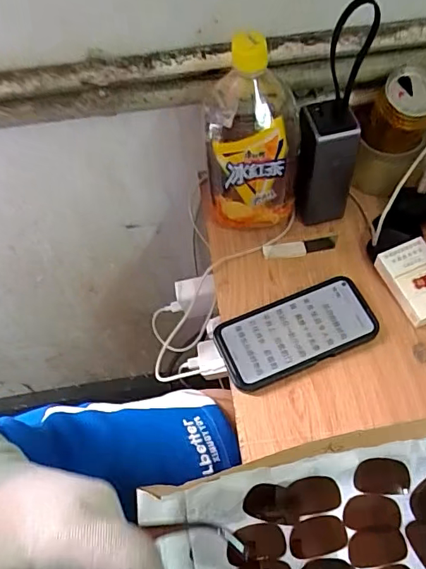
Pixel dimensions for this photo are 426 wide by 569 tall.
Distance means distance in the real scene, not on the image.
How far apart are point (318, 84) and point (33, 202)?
0.38 metres

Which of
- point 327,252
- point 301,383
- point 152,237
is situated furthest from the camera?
point 152,237

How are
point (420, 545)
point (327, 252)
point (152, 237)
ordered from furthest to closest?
point (152, 237), point (327, 252), point (420, 545)

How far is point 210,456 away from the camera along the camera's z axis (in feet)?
1.50

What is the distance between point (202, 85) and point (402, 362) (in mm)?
358

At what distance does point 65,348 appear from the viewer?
3.427ft

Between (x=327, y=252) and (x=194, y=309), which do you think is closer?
(x=327, y=252)

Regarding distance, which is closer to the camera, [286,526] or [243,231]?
[286,526]

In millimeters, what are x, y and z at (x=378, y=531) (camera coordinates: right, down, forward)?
(144, 214, 378)

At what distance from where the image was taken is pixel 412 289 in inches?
19.80

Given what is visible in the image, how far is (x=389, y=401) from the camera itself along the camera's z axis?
0.46m

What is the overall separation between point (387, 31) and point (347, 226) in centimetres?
20.2

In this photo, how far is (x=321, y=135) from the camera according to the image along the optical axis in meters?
0.48

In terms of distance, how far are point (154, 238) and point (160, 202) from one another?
0.08m

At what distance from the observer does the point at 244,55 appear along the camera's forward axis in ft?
1.44

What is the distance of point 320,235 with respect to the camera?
0.58m

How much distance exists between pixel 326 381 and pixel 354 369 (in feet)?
0.11

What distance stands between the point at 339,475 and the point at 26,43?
0.50 meters

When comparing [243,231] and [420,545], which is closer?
[420,545]

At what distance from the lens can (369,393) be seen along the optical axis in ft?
1.54

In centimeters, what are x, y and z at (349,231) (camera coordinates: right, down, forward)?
(16.5, -6.1, 57.9)

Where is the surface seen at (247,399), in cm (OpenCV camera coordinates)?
(3.6, 11.8, 47.4)

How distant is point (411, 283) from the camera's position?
0.51m
